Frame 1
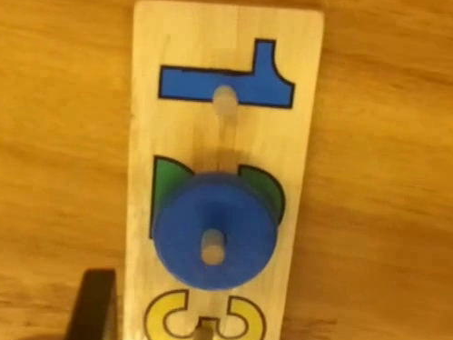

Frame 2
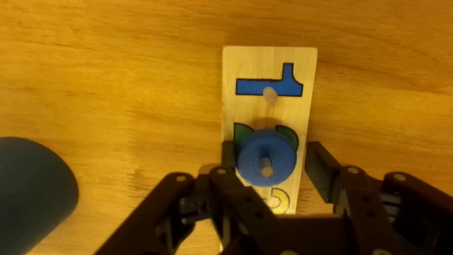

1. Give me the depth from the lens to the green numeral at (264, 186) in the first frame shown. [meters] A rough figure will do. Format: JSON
{"result_m": 0.21}
